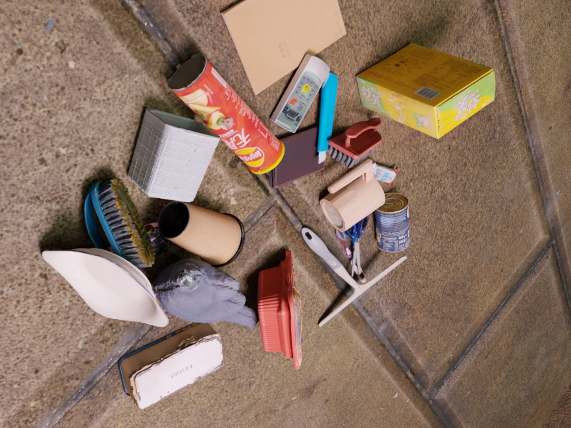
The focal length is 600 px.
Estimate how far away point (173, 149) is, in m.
0.847
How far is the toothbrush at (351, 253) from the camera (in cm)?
131.1
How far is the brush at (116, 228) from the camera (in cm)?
87.5
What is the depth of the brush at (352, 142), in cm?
114.1
